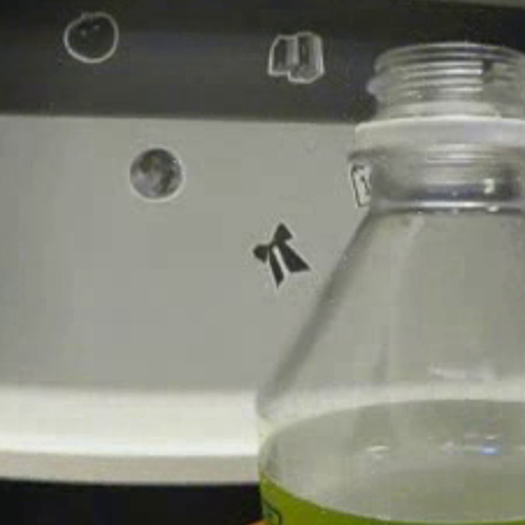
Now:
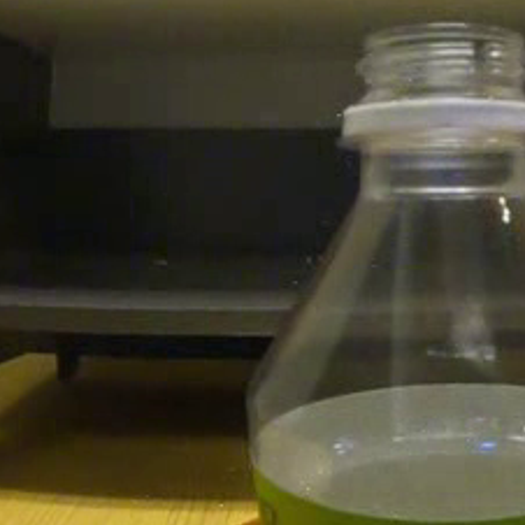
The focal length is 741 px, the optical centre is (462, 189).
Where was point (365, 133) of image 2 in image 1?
moved
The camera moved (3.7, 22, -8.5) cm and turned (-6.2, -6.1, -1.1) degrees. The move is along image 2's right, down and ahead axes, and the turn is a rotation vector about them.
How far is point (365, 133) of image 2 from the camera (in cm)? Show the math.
Match in image 1: it moved, so can't triangulate
Depth by eye ≈ 11.1 cm
